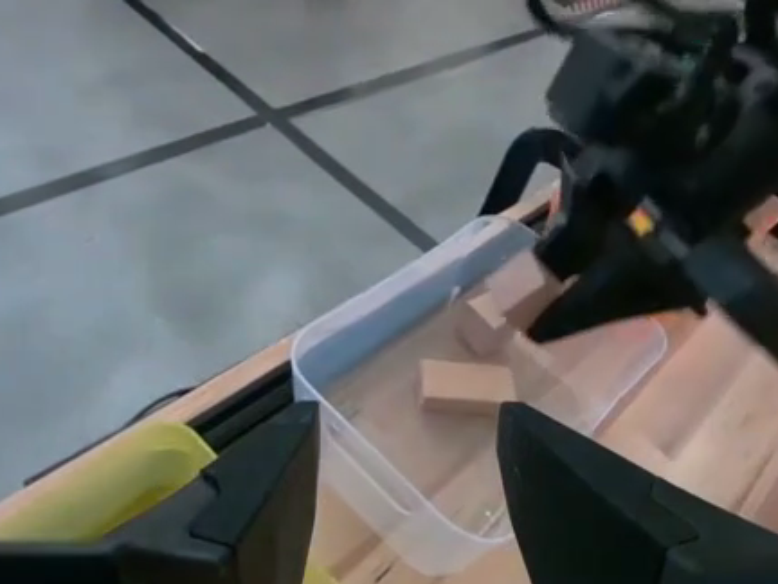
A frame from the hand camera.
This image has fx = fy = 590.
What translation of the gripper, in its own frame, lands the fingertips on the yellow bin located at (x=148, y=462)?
Left: 11.3 centimetres, down: 9.7 centimetres, forward: 14.0 centimetres
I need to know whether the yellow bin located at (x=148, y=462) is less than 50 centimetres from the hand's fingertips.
Yes
